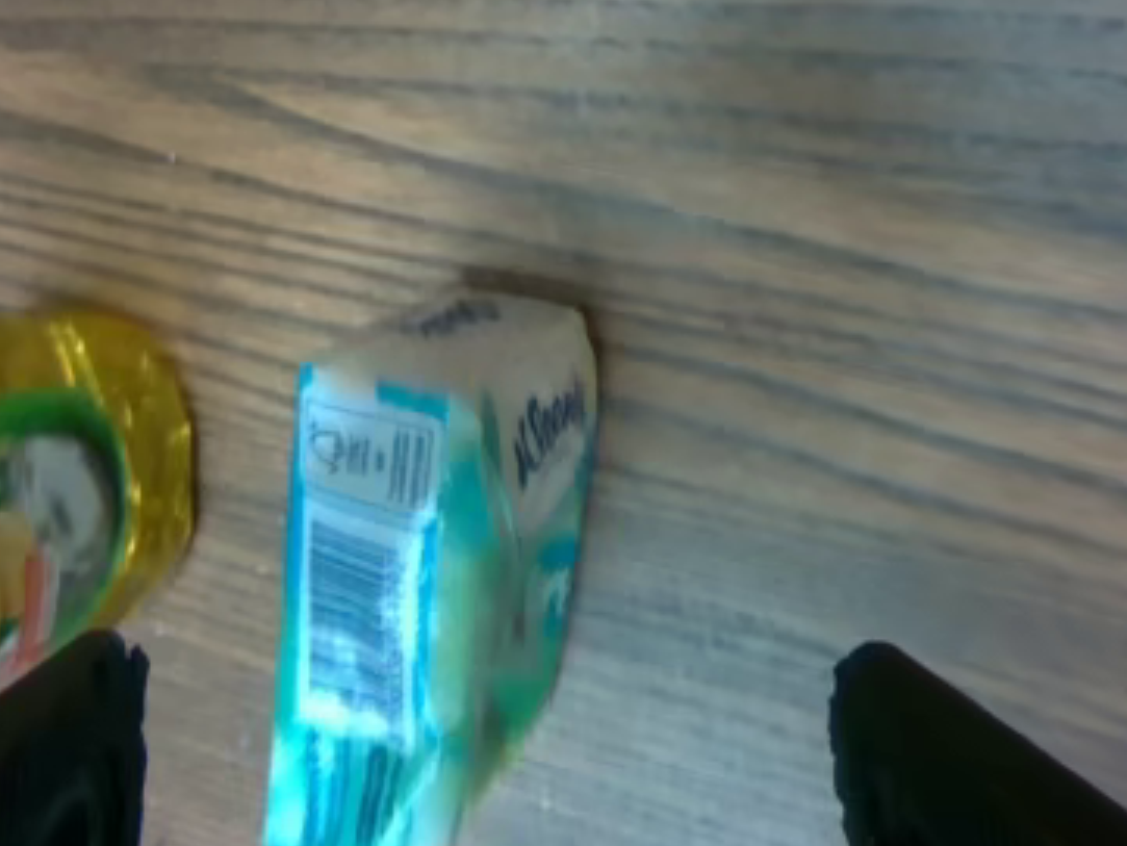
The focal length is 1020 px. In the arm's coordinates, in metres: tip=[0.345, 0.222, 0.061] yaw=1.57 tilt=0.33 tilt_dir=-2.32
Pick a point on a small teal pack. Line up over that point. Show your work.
Small teal pack: pixel (432, 579)
Spot straight below the gripper: (625, 450)
Offset right in the image: about -0.015 m
Offset up in the image: about 0.000 m
Image right, in the arm's axes = (cos(yaw), sin(yaw)) = (cos(1.57), sin(1.57)) = (0.001, 1.000)
Image up, in the arm's axes = (-sin(yaw), cos(yaw)) = (-1.000, 0.001)
Move = offset right * image right + offset up * image up = -0.015 * (0.001, 1.000) + 0.000 * (-1.000, 0.001) = (0.000, -0.015) m
Target = tip + move = (0.345, 0.222) + (0.000, -0.015) = (0.345, 0.207) m
Distance to move = sqrt(0.000^2 + (-0.015)^2) = 0.015 m
Lined up to begin with (within 0.02 m)? 0.015 < 0.02, so yes
